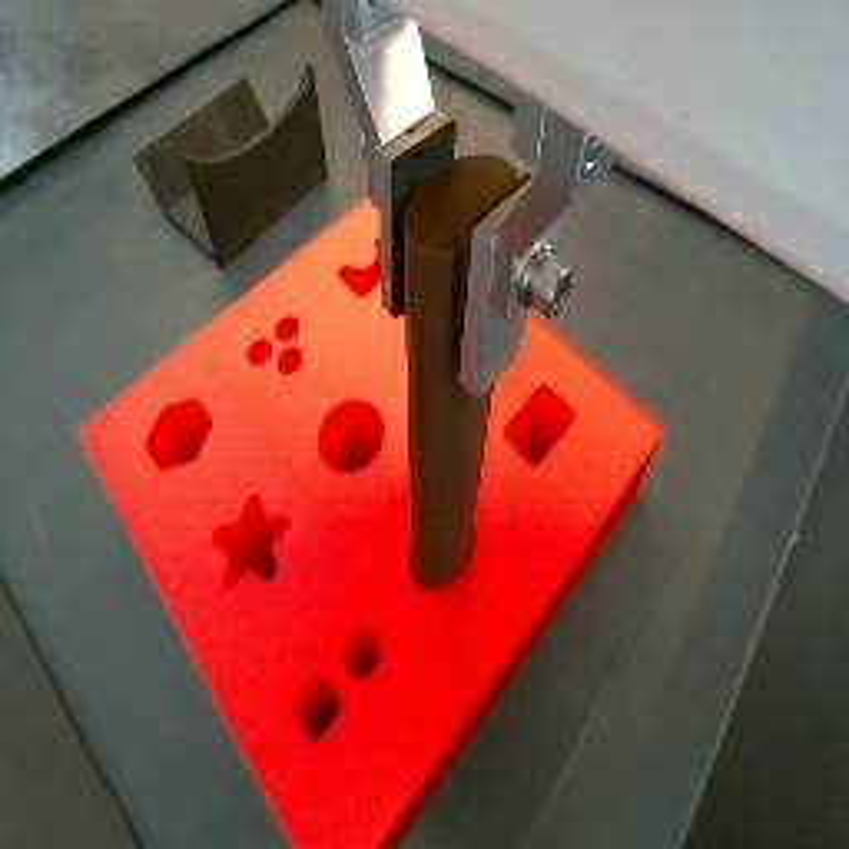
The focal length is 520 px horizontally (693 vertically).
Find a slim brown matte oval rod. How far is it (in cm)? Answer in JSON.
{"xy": [446, 422], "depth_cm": 15.9}
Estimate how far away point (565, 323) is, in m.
0.38
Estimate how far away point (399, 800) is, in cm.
20.3
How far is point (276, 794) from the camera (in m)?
0.20
